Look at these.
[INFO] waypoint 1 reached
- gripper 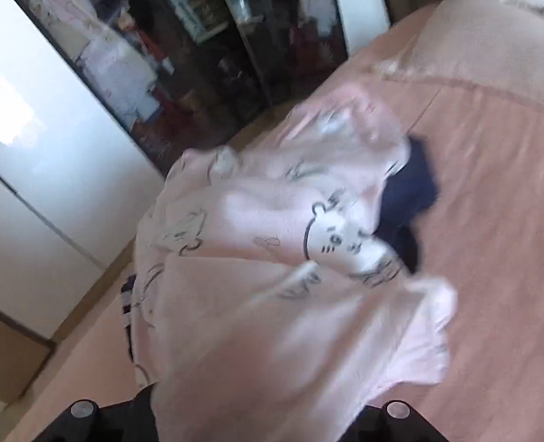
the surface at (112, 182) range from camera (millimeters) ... 899
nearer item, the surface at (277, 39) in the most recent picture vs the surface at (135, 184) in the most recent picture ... surface at (135, 184) in the most recent picture
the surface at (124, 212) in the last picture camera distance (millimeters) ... 966
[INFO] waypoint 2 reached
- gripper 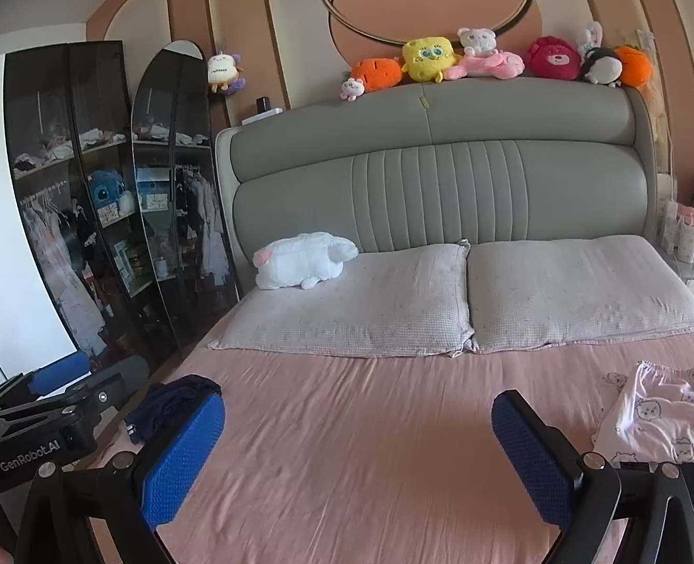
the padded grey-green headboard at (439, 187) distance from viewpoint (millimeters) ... 888
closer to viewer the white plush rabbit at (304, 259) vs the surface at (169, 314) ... white plush rabbit at (304, 259)
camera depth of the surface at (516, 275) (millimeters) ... 728
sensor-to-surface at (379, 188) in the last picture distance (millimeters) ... 947
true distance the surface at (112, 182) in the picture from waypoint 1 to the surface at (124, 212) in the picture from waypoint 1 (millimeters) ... 123
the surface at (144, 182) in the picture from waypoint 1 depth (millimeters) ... 986
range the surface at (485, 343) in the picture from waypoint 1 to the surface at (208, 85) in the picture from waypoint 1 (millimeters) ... 1163
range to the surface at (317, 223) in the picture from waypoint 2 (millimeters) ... 1034
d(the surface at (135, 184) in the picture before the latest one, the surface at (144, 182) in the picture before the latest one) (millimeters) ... 31
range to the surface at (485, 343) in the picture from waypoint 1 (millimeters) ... 117
